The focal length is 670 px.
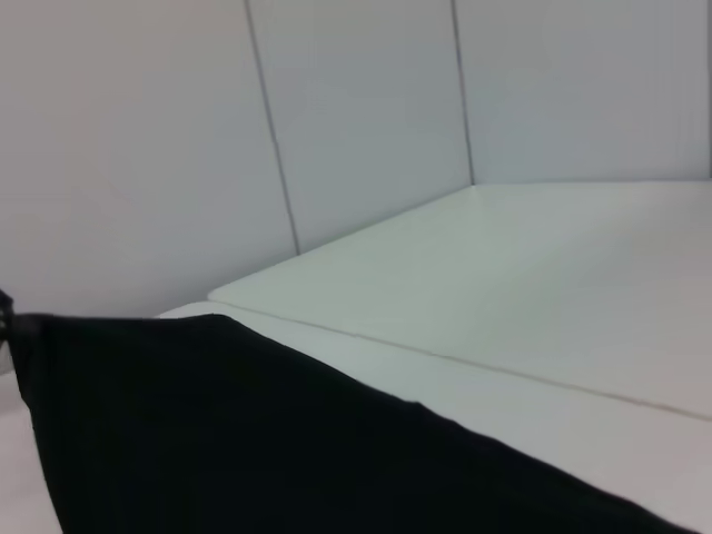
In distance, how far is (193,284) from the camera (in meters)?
0.89

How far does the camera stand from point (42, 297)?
77.7 centimetres

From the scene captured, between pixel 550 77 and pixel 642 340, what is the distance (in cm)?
65.2

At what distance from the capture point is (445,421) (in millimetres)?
452

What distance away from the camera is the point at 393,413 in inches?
18.08

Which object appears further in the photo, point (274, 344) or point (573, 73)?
point (573, 73)

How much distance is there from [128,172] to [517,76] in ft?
2.08

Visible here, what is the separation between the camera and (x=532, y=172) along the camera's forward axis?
1139 millimetres

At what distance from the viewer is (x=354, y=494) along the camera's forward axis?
1.258 ft

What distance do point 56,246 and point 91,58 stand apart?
218 millimetres

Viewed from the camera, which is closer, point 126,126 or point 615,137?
point 126,126

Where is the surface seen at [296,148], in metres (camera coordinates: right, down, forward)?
(-0.095, -0.172, 0.967)

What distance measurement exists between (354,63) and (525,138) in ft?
1.04

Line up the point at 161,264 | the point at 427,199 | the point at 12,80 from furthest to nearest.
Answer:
the point at 427,199, the point at 161,264, the point at 12,80

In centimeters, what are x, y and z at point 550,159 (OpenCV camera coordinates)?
(30.6, -17.8, 110.8)

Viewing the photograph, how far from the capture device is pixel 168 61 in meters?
0.83

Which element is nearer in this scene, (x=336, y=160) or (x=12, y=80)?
(x=12, y=80)

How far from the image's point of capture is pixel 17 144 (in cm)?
73.9

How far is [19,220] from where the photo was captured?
75.1cm

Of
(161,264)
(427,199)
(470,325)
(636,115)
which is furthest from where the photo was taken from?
(427,199)

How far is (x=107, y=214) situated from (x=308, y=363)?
0.39m

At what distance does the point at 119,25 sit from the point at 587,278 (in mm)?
595

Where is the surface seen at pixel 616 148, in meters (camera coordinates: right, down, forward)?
(0.384, -0.182, 1.028)
